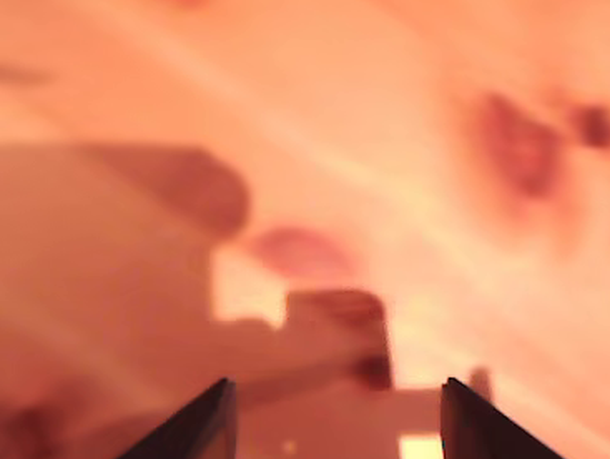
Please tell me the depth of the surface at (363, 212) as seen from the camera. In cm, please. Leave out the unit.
24.3

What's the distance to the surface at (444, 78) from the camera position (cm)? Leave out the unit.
25.2

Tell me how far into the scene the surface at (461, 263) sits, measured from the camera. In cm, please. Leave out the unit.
24.3

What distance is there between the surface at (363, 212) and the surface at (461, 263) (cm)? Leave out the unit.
3.6

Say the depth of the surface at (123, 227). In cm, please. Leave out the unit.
23.6

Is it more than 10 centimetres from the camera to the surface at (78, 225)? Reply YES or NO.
YES

